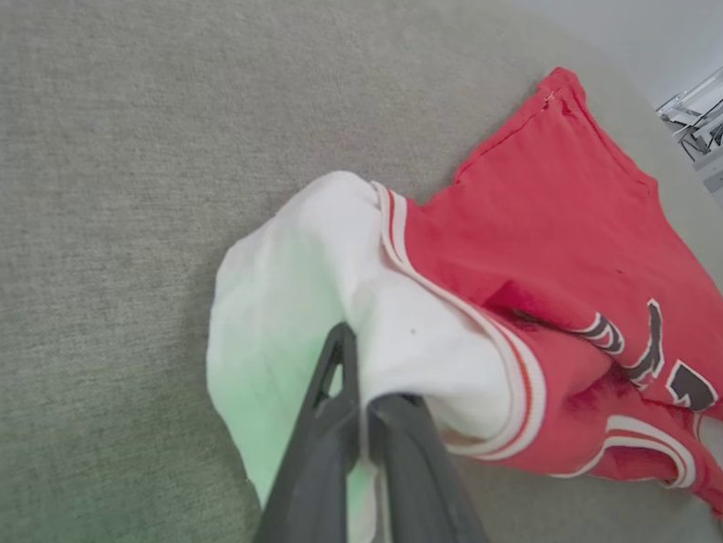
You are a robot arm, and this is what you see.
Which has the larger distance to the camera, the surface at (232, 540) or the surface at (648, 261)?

The surface at (648, 261).

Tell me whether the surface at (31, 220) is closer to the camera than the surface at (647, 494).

Yes.

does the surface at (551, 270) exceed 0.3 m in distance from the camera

No.

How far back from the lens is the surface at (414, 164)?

0.219 m.

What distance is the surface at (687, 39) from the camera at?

1.036 m.

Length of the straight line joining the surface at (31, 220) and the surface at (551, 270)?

0.211 m.

